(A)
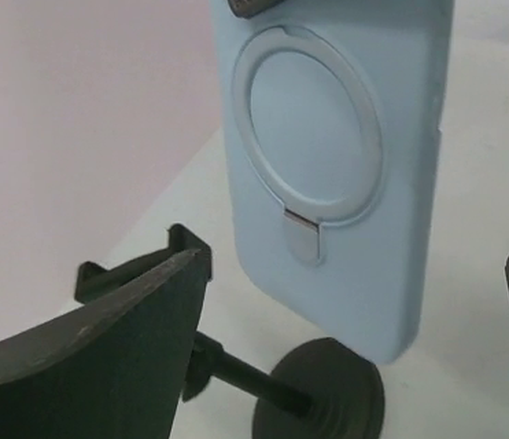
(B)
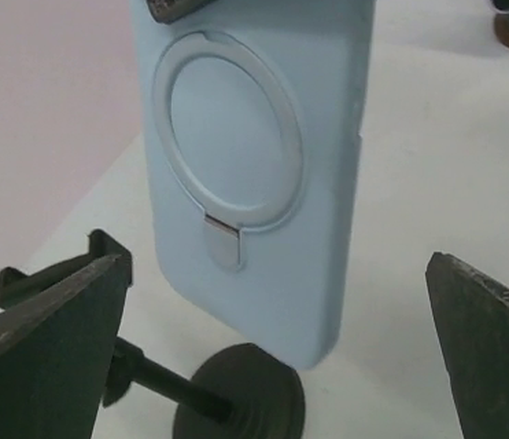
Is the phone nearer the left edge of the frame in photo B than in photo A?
yes

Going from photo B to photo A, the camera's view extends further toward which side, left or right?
left

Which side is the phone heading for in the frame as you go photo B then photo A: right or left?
right

